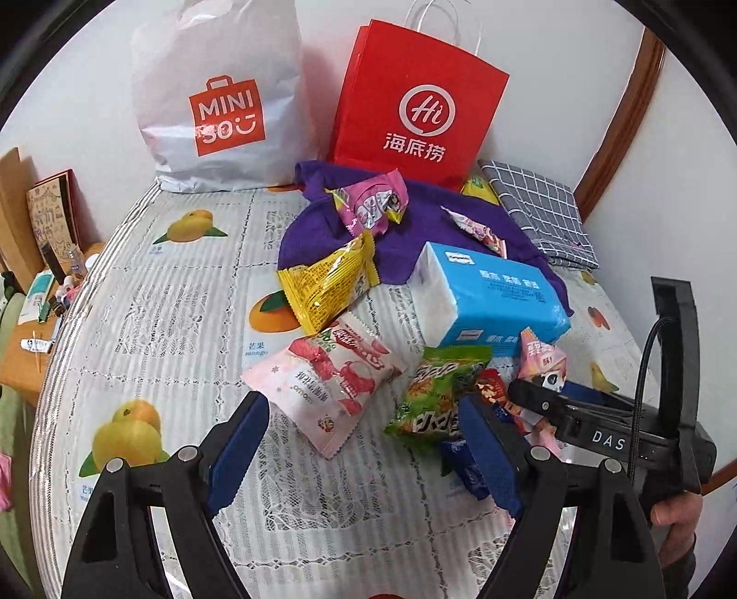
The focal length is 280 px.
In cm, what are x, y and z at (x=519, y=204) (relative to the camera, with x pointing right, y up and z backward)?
(29.4, 21.5, -44.0)

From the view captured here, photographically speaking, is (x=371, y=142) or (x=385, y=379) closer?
(x=385, y=379)

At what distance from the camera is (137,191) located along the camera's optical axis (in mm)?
294

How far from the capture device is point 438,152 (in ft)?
1.22

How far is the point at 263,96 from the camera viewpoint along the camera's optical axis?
23.9 cm

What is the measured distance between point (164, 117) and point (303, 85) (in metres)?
0.18

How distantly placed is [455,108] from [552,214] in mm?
362

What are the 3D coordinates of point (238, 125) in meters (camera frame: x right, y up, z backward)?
(-0.150, 0.235, -0.260)

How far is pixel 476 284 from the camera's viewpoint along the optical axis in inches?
8.46

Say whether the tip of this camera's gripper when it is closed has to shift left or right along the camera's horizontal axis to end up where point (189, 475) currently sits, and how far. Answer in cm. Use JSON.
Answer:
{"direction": "left", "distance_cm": 4.7}

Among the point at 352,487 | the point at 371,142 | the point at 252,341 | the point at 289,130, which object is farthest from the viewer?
the point at 371,142

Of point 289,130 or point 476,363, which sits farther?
point 289,130

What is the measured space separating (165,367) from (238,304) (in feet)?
0.27

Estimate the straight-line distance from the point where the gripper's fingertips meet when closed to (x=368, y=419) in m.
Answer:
0.06

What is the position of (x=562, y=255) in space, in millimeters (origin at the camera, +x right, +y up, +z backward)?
(375, 121, -424)

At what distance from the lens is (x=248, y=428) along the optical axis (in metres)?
0.09

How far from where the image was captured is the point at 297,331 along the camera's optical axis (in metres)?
0.22

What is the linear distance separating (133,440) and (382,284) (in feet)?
0.83

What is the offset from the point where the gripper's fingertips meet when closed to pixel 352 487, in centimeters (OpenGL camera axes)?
(-0.6, -6.6, -1.8)

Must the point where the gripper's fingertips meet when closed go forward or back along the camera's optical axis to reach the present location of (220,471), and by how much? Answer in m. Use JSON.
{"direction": "back", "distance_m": 0.066}

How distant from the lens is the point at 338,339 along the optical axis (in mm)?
197

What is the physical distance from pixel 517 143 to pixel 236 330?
25.26 inches

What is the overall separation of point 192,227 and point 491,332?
1.055 ft

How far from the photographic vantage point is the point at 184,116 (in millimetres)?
228

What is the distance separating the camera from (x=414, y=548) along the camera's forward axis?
0.426ft

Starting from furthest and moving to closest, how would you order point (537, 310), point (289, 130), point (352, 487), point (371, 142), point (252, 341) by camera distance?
point (371, 142), point (289, 130), point (537, 310), point (252, 341), point (352, 487)
